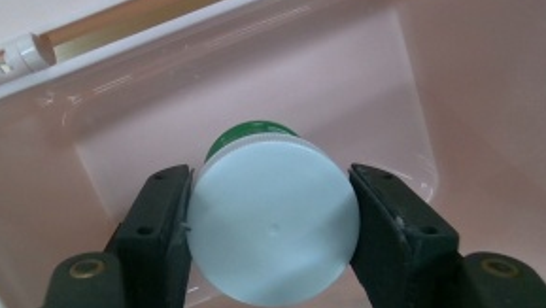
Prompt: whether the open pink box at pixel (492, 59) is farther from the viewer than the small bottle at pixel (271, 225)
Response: yes

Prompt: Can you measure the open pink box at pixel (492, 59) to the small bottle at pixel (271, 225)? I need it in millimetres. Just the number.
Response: 166

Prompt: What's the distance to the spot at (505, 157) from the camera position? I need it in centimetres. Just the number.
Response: 22.0

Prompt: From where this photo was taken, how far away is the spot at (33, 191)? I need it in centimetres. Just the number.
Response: 15.5

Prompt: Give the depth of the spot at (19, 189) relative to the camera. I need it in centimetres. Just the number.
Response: 14.5

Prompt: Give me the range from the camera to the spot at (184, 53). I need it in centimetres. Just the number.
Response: 22.7

